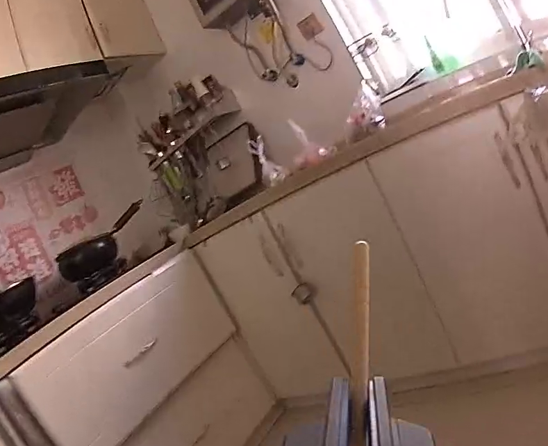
In this image, the depth of pixel [249, 23] is roughly 1.7 m.
In this image, the depth of pixel [3, 248] is roughly 1.5 m.
In this image, the depth of pixel [102, 359] is roughly 1.1 m.
